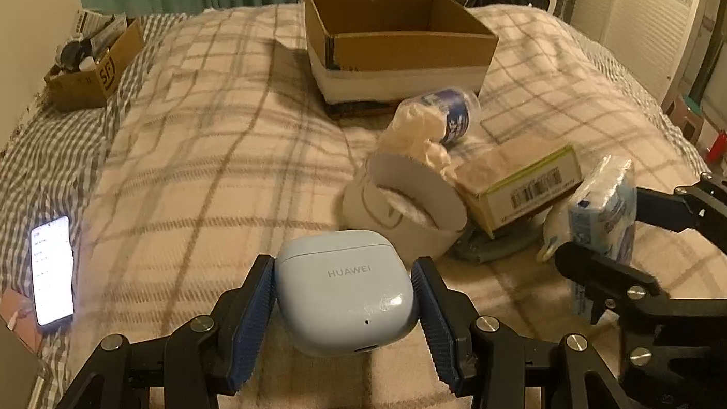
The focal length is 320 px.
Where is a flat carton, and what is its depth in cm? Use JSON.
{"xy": [516, 180], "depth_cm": 16.2}
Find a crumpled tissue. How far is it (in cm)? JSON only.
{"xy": [418, 134], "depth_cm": 27.3}
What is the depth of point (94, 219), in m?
0.19
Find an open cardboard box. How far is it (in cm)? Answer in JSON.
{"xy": [397, 46], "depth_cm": 30.9}
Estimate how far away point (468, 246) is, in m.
0.20
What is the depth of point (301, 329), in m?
0.09
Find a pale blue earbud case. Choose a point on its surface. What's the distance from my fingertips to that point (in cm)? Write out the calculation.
Where the fingertips would meet: pixel (342, 264), depth ~ 13.1 cm
Pale blue earbud case: pixel (345, 292), depth ~ 9.5 cm
Ahead = object depth - fingertip depth = 9.5 - 13.1 = -3.6 cm
Right of the fingertips ~ 0.1 cm
Down from the fingertips ~ 0.0 cm
Straight-line distance = sqrt(ahead**2 + right**2 + down**2) = sqrt((-3.6)**2 + 0.1**2 + 0.0**2) = 3.6 cm
